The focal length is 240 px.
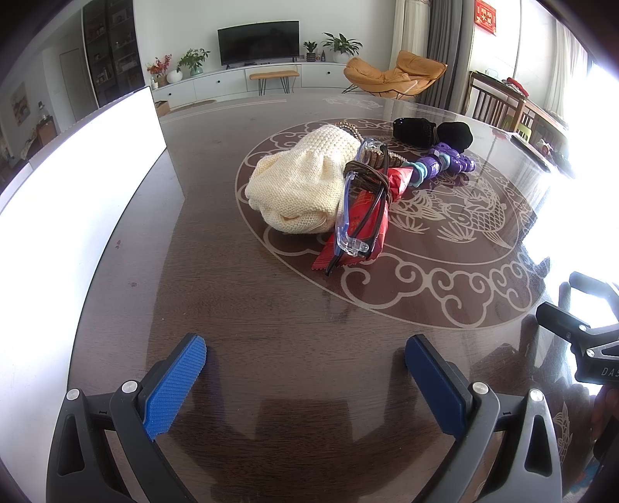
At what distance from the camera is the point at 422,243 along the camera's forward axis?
155mm

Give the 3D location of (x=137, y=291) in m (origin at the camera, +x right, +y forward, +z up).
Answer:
(-0.113, 0.132, -0.015)

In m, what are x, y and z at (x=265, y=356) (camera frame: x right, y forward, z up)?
(-0.019, 0.112, -0.044)

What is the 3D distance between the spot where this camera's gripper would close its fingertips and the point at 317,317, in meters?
0.01

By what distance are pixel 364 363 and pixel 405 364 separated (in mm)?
22

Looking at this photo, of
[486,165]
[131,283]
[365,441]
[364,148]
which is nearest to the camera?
[365,441]

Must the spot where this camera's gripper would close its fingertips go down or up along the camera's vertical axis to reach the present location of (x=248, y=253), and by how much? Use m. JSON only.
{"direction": "up", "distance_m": 0.044}

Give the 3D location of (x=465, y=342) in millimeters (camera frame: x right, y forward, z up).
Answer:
(95, 111, -43)

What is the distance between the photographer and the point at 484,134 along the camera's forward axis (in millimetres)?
359

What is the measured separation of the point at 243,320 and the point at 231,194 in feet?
0.38

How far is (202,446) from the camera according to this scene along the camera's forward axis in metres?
0.08

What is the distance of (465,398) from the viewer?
0.06 metres

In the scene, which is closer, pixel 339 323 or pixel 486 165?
pixel 339 323

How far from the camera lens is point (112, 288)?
0.437ft

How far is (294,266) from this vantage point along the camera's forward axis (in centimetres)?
14.3

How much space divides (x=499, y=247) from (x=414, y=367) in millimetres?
148

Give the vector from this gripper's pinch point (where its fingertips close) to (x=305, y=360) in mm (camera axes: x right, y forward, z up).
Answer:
(1, -20, -10)

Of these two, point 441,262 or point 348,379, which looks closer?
point 348,379

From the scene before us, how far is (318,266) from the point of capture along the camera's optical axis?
0.14 metres

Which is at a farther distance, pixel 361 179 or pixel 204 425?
pixel 361 179

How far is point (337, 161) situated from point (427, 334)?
11.7 cm

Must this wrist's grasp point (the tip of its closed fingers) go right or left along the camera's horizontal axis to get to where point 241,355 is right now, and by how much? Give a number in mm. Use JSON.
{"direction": "left", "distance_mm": 31}

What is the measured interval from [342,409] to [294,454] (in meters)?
0.03

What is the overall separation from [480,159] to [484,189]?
0.11 meters

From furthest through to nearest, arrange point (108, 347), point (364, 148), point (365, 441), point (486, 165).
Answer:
point (486, 165) → point (364, 148) → point (108, 347) → point (365, 441)

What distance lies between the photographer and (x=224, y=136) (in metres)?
0.27

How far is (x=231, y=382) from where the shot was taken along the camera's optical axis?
0.10 meters
